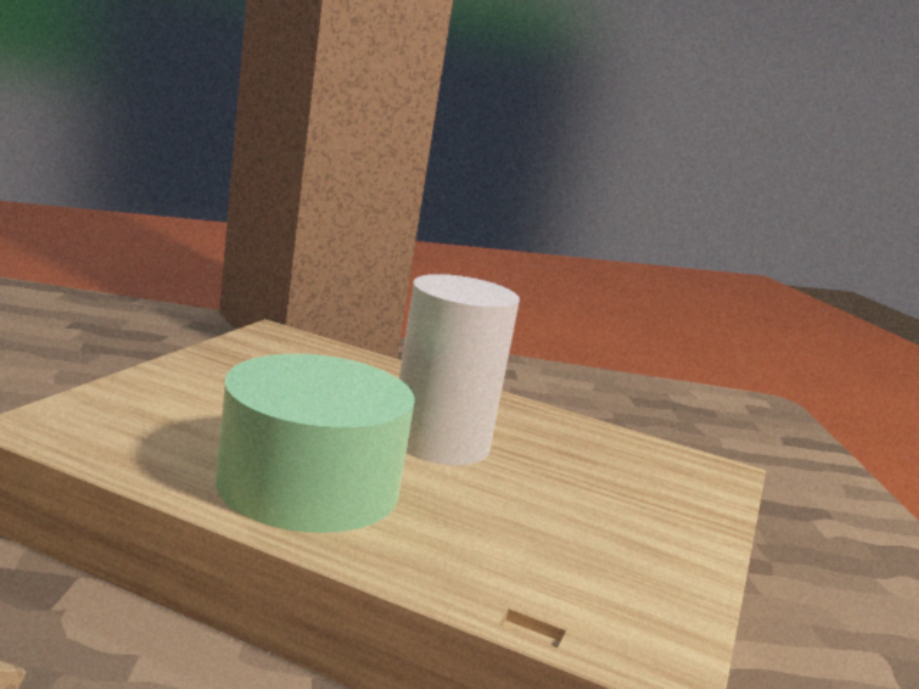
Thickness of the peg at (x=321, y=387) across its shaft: 2.1 inches
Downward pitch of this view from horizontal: 18 deg
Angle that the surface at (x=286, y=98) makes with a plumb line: 0 deg
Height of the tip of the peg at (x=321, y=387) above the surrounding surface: 1.2 inches
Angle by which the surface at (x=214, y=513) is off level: 0 deg
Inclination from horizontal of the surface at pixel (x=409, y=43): 90 deg
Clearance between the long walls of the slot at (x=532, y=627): 0.3 inches
